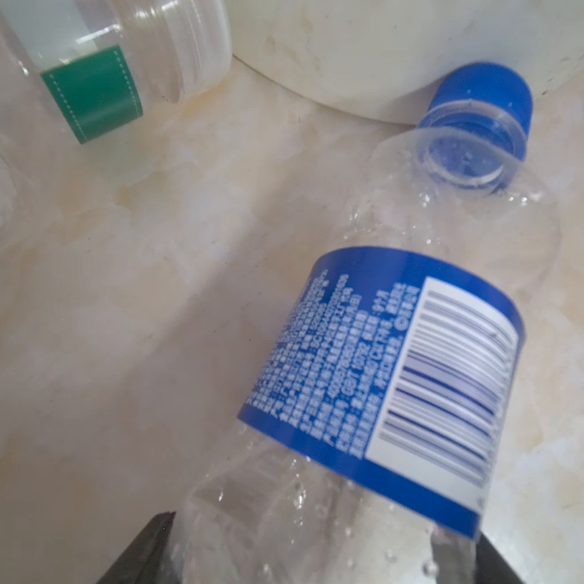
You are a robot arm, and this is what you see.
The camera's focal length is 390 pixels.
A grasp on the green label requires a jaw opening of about 1.8 cm.
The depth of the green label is 9.0 cm.
